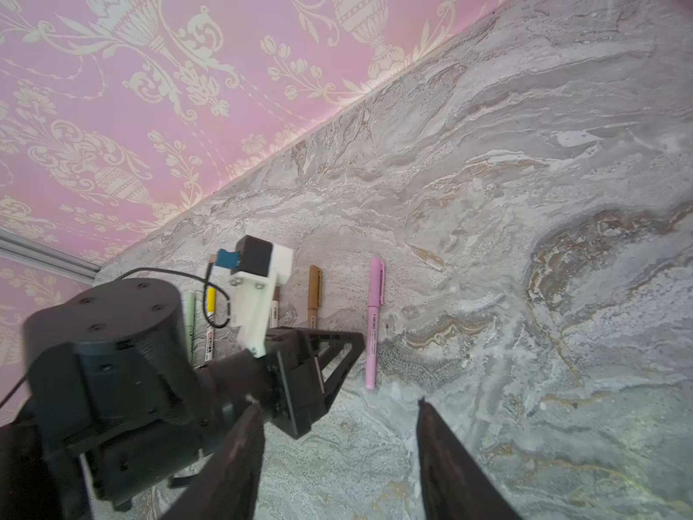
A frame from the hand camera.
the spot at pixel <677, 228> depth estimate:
9.7 inches
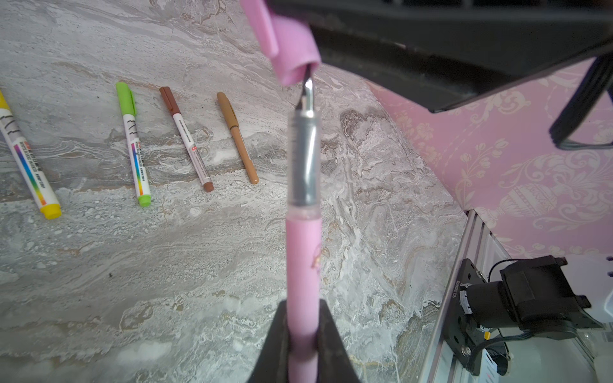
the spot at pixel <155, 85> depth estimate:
10.8 inches
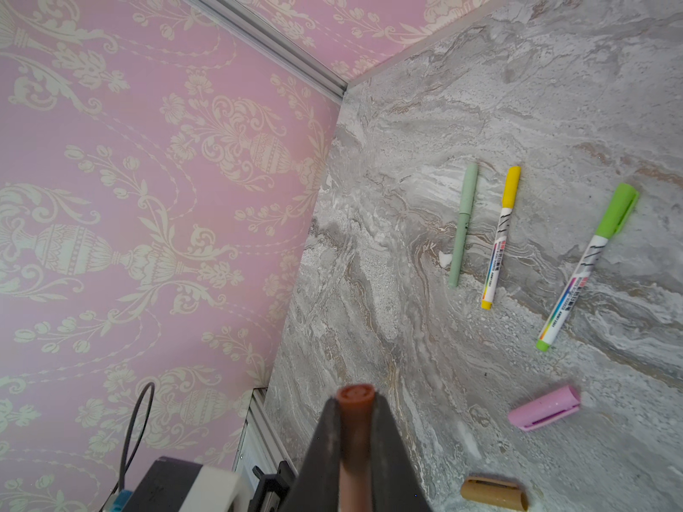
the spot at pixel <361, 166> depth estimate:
21.3 inches
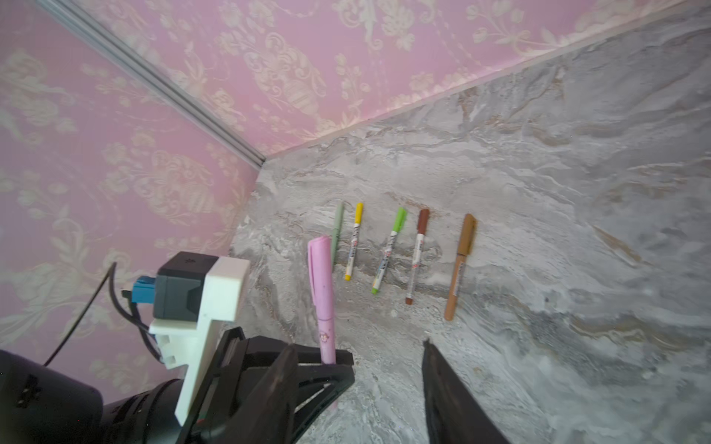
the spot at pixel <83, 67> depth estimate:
21.6 inches
